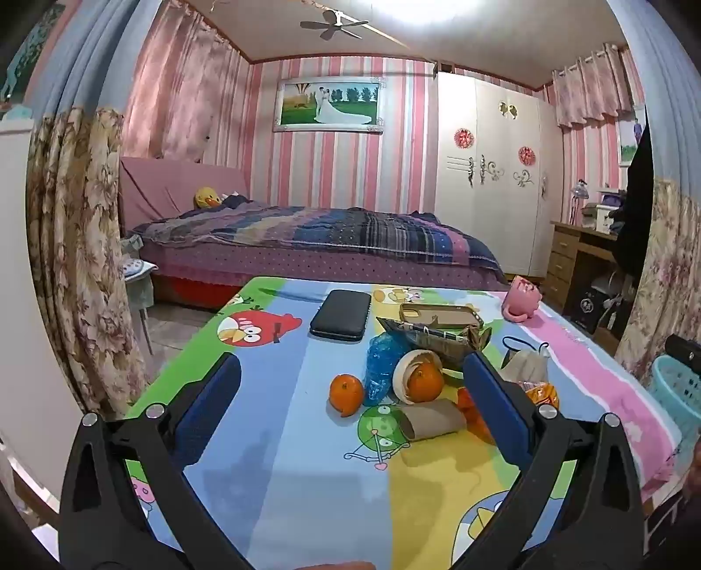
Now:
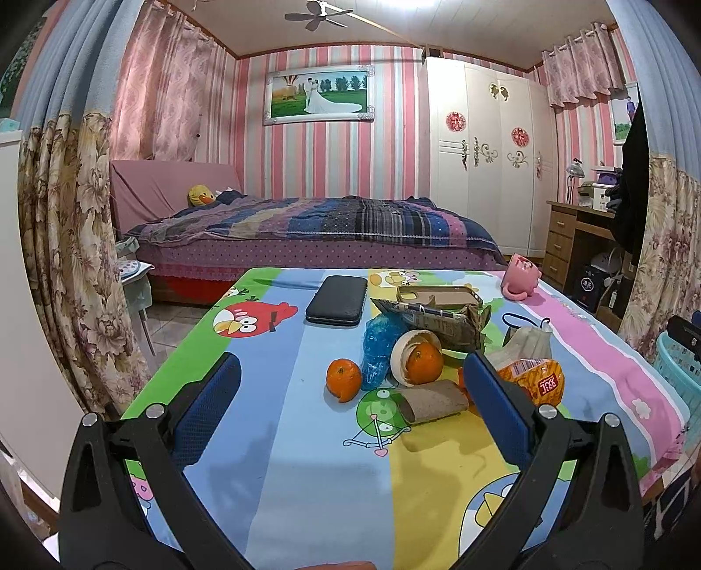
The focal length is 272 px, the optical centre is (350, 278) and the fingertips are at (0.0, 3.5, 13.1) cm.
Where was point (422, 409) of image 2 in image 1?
[421, 426]
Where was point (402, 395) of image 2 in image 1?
[403, 412]
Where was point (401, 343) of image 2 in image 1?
[404, 362]
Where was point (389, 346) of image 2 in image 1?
[392, 364]
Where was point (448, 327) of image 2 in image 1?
[450, 349]
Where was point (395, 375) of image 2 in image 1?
[397, 392]
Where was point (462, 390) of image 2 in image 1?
[460, 409]
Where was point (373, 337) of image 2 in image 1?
[377, 355]
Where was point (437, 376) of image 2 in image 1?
[437, 395]
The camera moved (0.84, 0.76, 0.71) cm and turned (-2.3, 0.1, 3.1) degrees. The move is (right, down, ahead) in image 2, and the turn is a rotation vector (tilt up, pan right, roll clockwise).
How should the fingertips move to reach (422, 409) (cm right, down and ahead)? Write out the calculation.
Match in image 1: (421, 426)
Lens distortion: too large to triangulate
Estimated depth ≈ 20.3 cm
Right of the camera ≈ 6.0 cm
Down from the camera ≈ 10.9 cm
Offset = (right, down, depth) - fingertips = (6.0, 10.9, 20.3) - (0.0, 3.5, 13.1) = (6.0, 7.4, 7.2) cm
Between the fingers? no
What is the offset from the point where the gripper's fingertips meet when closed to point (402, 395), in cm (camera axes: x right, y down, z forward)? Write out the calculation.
Match in image 1: (403, 412)
Lens distortion: too large to triangulate
Estimated depth ≈ 21.8 cm
Right of the camera ≈ 4.6 cm
Down from the camera ≈ 10.2 cm
Offset = (right, down, depth) - fingertips = (4.6, 10.2, 21.8) - (0.0, 3.5, 13.1) = (4.6, 6.7, 8.7) cm
Between the fingers? no
